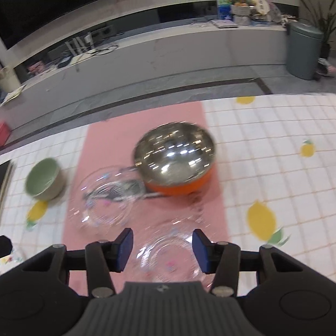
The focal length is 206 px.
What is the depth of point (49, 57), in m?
1.257
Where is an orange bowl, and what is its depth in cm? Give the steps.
Pixel: (174, 164)
Edges: (134, 158), (214, 158)
Size in pixels = 214 - 134 = 80 px
True size ≈ 12.4 cm
Depth = focal length * true size / size in pixels = 206 * 12.4 / 80 = 31.9 cm
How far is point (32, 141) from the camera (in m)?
1.298
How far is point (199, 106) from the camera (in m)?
0.447
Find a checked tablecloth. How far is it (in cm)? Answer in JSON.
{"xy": [289, 170], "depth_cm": 32.0}
